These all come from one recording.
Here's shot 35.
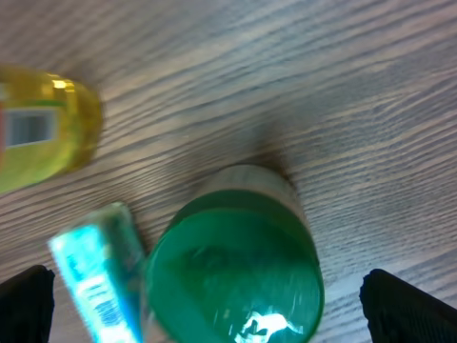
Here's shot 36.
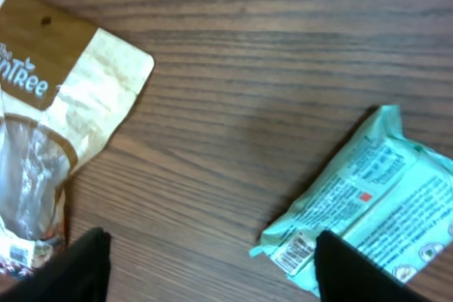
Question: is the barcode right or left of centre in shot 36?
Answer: right

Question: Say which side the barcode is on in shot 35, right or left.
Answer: left

